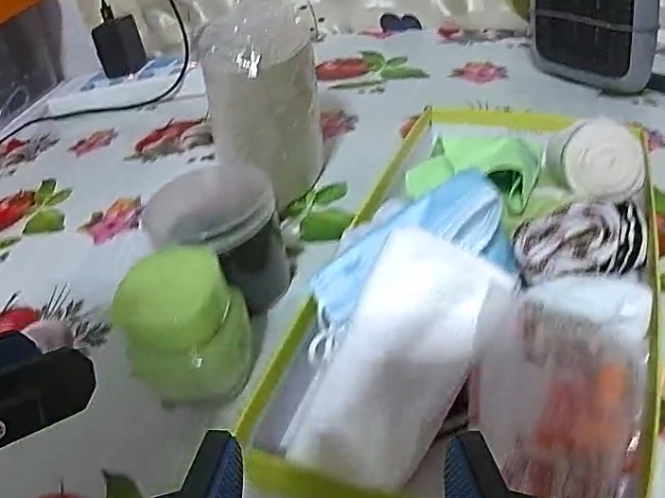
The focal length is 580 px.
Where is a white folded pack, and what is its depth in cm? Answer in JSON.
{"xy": [399, 349], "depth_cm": 20.6}
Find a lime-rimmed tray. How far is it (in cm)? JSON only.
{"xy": [342, 497], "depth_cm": 20.6}
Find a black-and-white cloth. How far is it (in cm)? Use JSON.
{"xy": [579, 240], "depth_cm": 24.4}
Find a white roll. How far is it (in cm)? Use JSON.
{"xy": [603, 160], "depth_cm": 26.0}
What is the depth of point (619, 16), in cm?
39.5
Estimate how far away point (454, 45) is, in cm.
57.4
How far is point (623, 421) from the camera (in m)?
0.183
